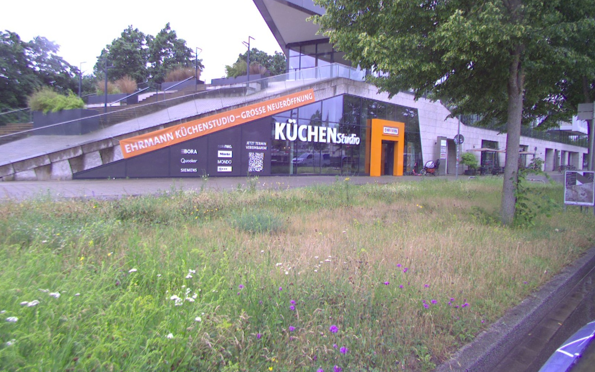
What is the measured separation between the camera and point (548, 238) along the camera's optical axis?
259 inches

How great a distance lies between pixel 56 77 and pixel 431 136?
127ft

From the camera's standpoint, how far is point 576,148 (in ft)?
251

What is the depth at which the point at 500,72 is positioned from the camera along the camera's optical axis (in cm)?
765

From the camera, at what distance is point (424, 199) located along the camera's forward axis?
11.2 meters

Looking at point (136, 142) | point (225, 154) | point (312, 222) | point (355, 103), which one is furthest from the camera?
point (355, 103)

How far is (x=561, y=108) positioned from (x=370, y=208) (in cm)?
1375

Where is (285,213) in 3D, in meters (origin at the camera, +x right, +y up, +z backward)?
(-0.27, -0.56, -7.99)

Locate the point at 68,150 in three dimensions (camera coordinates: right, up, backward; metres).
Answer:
(-9.13, 1.34, -14.19)

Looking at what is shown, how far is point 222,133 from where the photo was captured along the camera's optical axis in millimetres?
18791

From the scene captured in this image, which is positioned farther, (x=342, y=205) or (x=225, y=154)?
(x=225, y=154)

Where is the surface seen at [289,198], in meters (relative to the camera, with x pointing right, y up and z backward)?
(-0.20, -0.29, -9.14)

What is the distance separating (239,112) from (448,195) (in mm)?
11300

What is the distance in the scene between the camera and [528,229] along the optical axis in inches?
292

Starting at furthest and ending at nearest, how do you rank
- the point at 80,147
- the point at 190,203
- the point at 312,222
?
the point at 80,147, the point at 190,203, the point at 312,222

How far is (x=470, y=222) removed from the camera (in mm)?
6785

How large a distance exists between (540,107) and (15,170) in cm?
2092

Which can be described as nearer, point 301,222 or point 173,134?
point 301,222

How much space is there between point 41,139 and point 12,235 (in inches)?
465

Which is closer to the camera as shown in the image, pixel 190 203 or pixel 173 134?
pixel 190 203

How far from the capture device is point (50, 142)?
14152 millimetres

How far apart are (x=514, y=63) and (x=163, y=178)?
14.2 meters

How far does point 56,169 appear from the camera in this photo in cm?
1400
